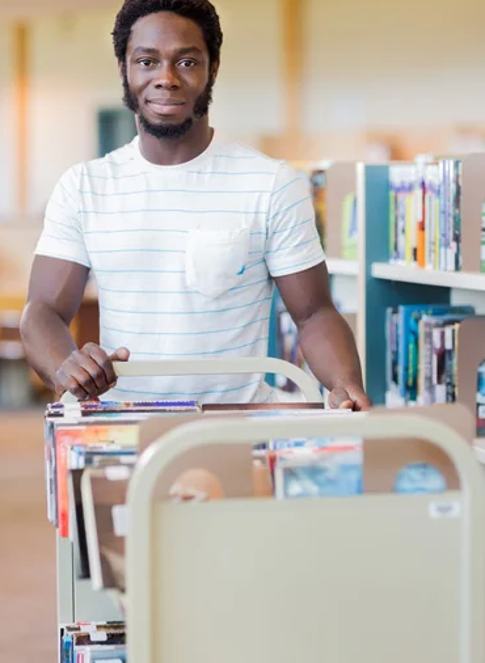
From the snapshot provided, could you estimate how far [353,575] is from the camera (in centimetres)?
165

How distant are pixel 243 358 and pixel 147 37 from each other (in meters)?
0.59

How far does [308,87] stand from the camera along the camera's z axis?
417 inches

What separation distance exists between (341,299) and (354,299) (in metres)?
0.09

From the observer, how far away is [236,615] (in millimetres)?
1622

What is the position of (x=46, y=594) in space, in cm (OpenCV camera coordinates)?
(-68, 91, 461)

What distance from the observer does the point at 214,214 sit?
2400 mm

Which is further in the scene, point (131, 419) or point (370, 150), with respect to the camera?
point (370, 150)

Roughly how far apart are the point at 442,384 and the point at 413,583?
1988 millimetres

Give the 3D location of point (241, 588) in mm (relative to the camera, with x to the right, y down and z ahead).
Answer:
(-1, 312, 1617)

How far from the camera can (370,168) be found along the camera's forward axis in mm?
3921

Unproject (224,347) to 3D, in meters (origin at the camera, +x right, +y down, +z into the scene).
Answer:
(-0.03, 0.03, 2.42)

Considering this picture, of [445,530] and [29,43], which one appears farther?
[29,43]

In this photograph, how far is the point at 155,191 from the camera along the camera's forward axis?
242 cm

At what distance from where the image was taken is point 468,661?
1.68 m

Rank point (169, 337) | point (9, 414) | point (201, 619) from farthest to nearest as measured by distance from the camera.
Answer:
1. point (9, 414)
2. point (169, 337)
3. point (201, 619)

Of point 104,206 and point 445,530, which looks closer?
point 445,530

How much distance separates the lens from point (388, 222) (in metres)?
3.95

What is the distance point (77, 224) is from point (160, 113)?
262 millimetres

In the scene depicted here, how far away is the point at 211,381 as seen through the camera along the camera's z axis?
245cm

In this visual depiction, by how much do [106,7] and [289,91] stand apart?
6.18 ft

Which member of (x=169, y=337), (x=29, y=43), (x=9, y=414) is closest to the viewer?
(x=169, y=337)

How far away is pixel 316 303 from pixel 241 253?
0.18m
